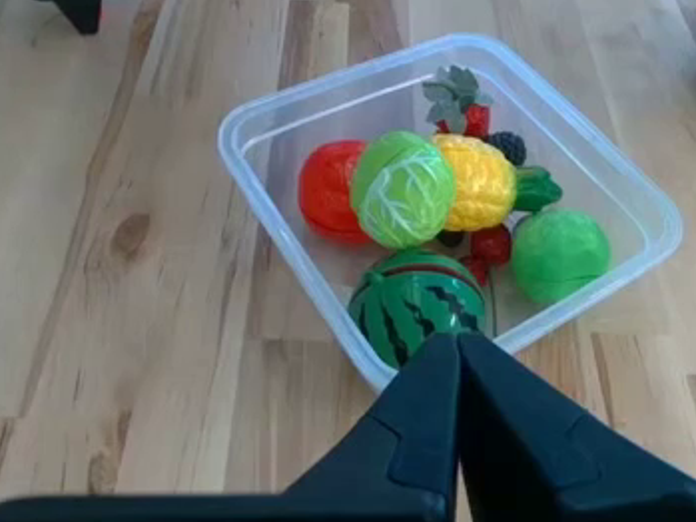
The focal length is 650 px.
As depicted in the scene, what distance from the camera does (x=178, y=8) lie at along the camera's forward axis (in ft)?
1.628

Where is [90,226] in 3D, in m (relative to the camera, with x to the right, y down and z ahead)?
(-0.143, -0.020, 0.371)

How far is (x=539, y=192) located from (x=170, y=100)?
0.250 metres

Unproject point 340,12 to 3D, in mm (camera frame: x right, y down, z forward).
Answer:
(-6, -196, 506)

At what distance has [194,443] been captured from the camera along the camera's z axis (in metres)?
0.302

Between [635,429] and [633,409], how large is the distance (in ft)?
0.034

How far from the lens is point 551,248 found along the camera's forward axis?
320 mm

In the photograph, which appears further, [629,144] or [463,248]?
[629,144]

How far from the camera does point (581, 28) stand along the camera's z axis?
51.7 centimetres

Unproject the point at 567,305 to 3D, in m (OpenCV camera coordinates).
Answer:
(0.095, 0.019, 0.272)

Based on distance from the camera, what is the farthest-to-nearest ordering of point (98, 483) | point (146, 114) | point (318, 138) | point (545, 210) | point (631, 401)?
1. point (146, 114)
2. point (318, 138)
3. point (545, 210)
4. point (631, 401)
5. point (98, 483)

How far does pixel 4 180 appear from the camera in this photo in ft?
1.274

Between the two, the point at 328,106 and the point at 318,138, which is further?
the point at 318,138

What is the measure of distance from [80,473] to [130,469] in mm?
21

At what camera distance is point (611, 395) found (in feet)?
1.066

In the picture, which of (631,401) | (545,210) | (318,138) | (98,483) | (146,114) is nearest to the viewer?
(98,483)

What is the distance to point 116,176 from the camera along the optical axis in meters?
0.394

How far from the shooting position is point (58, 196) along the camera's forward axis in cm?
38.4

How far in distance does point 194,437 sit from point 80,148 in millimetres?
204

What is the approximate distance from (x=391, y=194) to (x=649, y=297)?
0.181 m

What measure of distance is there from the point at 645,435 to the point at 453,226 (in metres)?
0.143

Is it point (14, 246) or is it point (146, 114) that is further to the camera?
point (146, 114)

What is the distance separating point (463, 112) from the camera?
1.190ft
